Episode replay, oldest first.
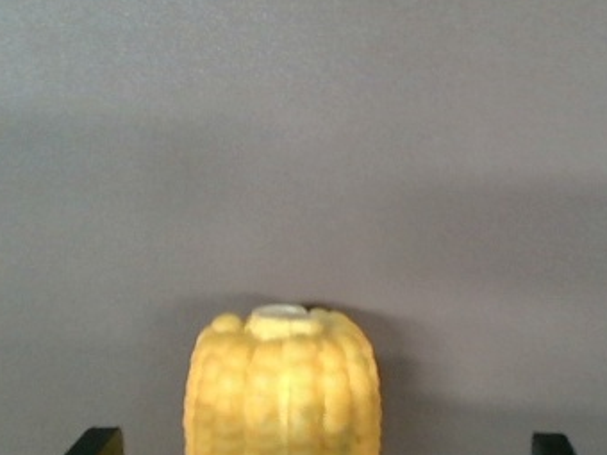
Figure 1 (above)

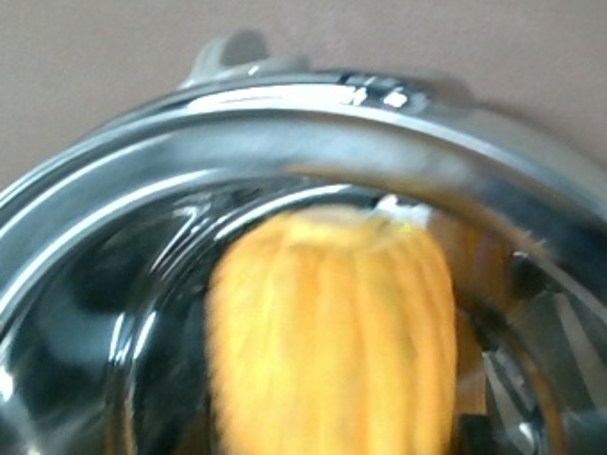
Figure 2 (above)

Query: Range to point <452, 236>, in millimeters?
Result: about 165 mm
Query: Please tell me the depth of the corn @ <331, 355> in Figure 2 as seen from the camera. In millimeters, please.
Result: about 149 mm
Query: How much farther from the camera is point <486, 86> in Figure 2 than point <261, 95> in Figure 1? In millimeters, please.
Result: 59 mm
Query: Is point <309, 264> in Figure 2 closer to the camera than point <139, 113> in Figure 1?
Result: yes
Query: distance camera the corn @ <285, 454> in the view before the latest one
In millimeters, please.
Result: about 164 mm
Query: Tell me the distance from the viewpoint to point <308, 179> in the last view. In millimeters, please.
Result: about 160 mm
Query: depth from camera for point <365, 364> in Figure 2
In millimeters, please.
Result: about 148 mm
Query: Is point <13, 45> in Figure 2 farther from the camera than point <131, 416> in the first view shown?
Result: yes
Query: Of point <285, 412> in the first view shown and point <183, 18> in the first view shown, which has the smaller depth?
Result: point <285, 412> in the first view shown
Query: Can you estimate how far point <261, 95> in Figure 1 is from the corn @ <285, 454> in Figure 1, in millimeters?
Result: about 97 mm
